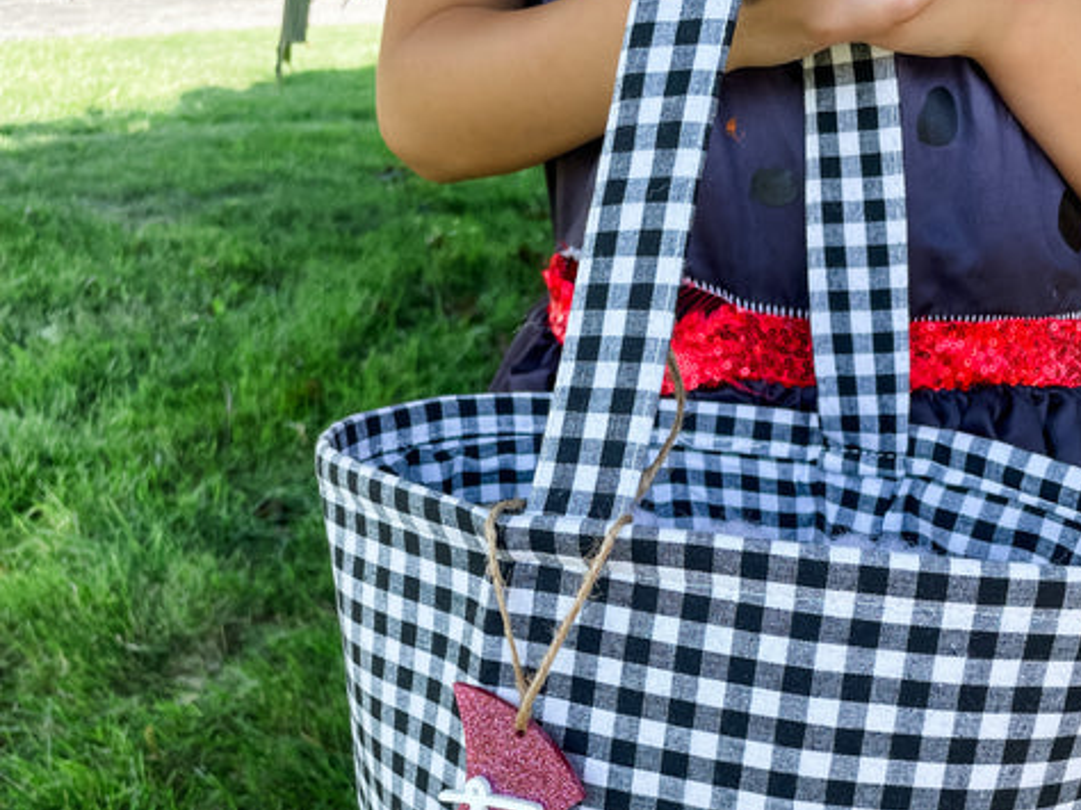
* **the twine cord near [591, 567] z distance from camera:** 19 inches
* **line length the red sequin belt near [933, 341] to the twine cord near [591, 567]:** 8 inches
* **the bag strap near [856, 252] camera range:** 24 inches
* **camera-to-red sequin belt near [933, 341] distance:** 25 inches
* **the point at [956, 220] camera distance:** 24 inches
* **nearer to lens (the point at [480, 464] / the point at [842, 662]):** The point at [842, 662]
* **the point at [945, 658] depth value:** 20 inches
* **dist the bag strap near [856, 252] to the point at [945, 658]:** 6 inches
